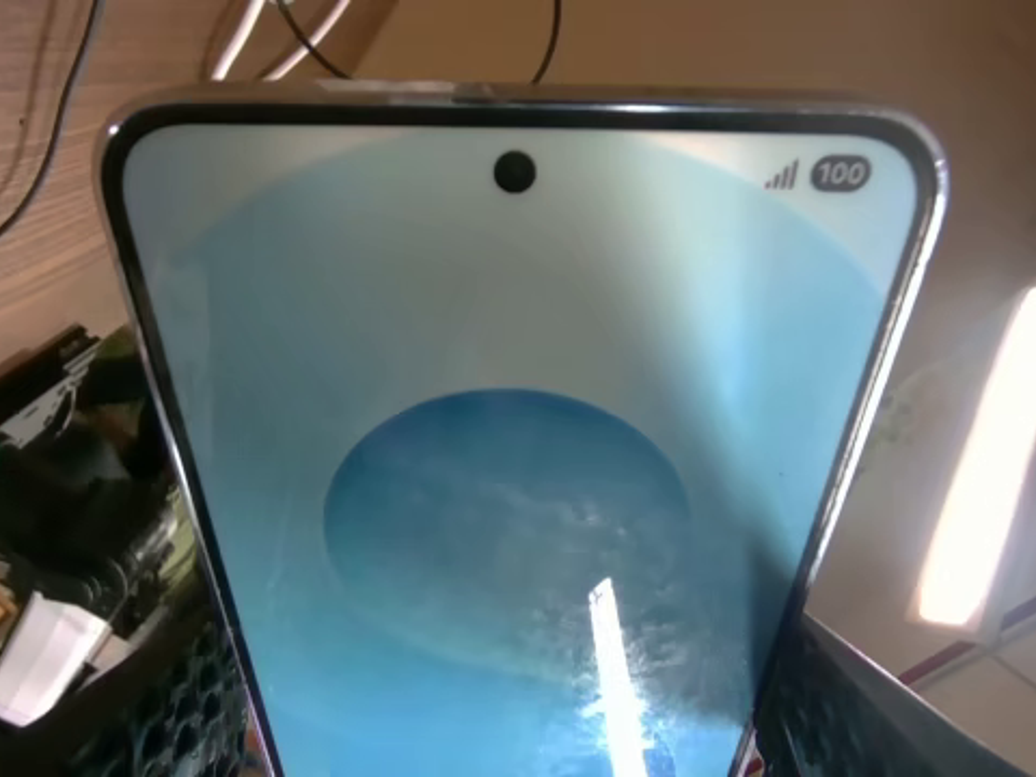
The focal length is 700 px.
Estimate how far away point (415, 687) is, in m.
0.088
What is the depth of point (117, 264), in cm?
6.3
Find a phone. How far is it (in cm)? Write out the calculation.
Pixel: (519, 309)
Endpoints: (167, 430), (864, 430)
Size in pixels = 864 − 167 = 697 px
Physical size ≈ 6.9 cm
Depth = focal length × physical size / size in pixels = 700 × 6.9 / 697 = 6.9 cm
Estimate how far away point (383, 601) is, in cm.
8.0
